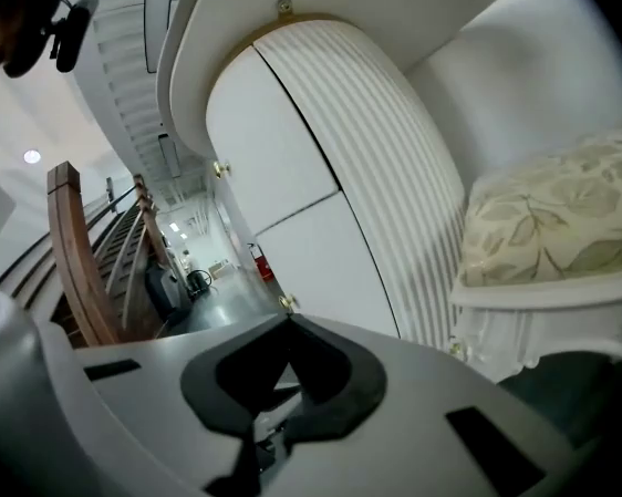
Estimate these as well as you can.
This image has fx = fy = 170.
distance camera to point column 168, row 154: 1.9 meters
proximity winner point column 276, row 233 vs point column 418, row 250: Point column 418, row 250
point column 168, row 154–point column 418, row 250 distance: 3.3 meters
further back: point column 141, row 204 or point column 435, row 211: Point column 141, row 204
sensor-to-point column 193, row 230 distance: 3.3 meters
